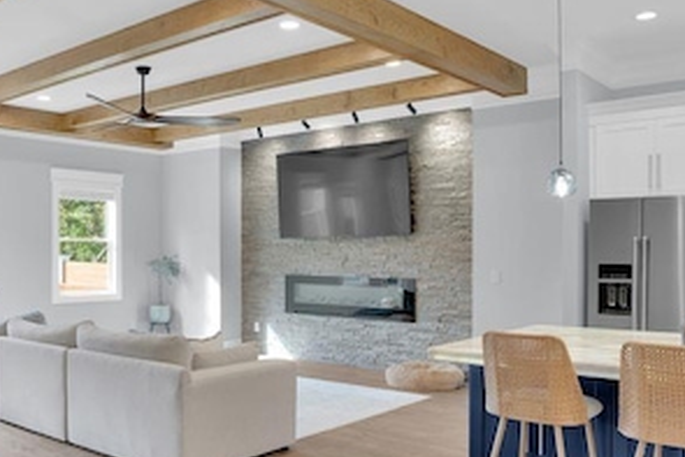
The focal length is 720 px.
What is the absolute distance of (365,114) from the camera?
8.20 metres

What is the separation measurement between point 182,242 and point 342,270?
2409 mm

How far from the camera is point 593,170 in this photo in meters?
6.36

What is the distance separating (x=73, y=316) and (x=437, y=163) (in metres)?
4.71

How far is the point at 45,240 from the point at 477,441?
604cm

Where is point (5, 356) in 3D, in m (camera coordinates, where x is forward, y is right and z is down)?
(5.24, -2.58, 0.98)

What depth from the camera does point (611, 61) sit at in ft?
21.3

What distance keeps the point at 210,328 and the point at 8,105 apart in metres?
3.67

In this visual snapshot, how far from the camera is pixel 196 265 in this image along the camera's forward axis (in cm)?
935

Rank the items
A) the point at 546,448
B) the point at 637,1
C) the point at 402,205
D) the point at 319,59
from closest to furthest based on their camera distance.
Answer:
the point at 546,448 → the point at 637,1 → the point at 319,59 → the point at 402,205

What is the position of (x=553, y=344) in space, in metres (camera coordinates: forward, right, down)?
(3.24, 0.90, 0.51)

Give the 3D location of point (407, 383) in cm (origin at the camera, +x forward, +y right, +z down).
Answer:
(697, 60, 150)

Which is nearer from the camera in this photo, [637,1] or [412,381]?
[637,1]

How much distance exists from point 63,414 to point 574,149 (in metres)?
4.53

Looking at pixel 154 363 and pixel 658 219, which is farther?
pixel 658 219

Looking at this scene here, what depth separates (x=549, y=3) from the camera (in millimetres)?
4957

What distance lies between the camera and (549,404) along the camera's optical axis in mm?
3264

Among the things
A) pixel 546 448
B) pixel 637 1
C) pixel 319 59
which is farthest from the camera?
pixel 319 59

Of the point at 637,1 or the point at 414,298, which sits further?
the point at 414,298

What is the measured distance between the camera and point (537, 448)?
3887mm

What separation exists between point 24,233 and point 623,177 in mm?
6270

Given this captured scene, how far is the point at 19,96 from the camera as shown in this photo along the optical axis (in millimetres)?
6503

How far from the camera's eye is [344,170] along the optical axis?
8.34m
